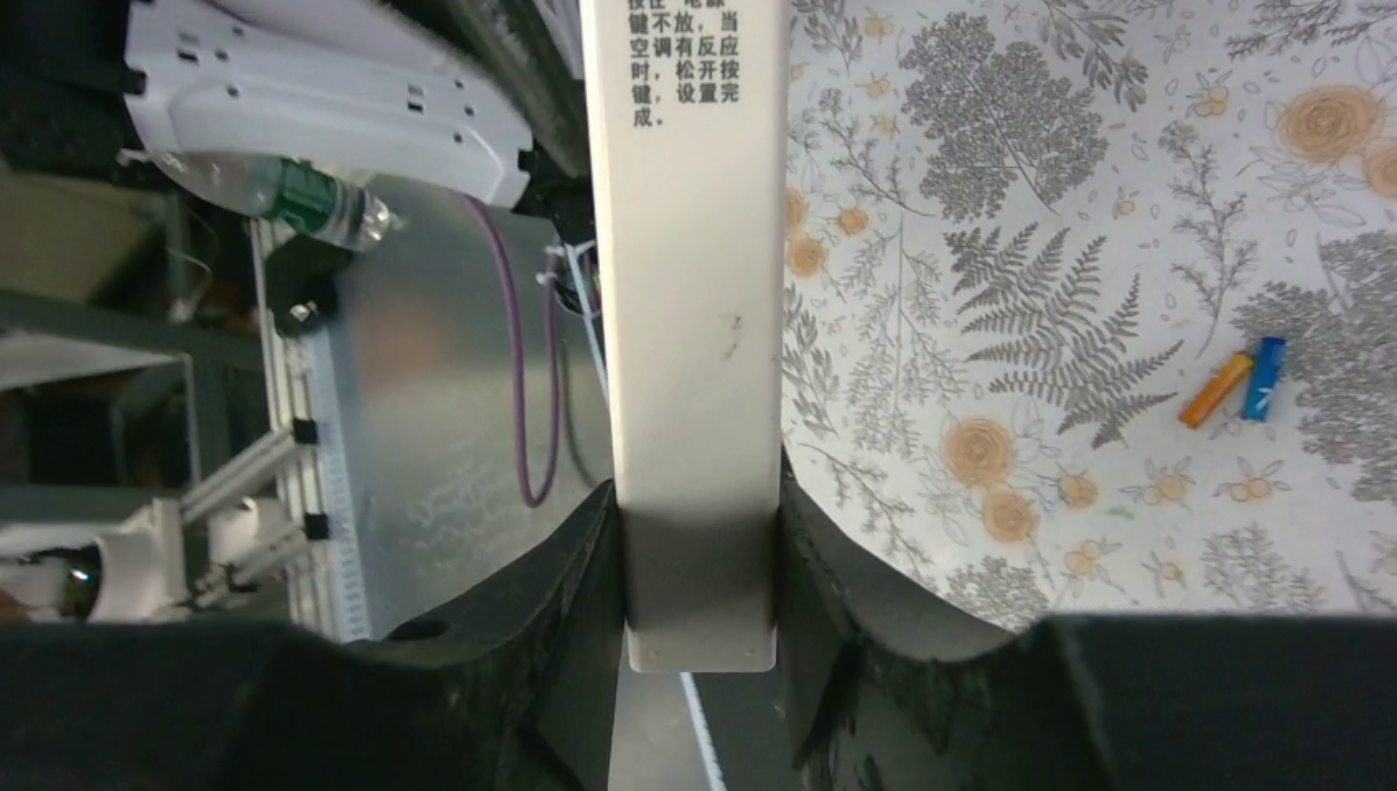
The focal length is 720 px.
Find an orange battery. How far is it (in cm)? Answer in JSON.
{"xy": [1234, 371], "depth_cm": 35.4}
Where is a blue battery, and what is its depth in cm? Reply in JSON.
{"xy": [1272, 345], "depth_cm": 34.9}
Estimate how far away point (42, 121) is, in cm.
32.6
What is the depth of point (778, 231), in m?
0.11
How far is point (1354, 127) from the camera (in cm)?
35.0
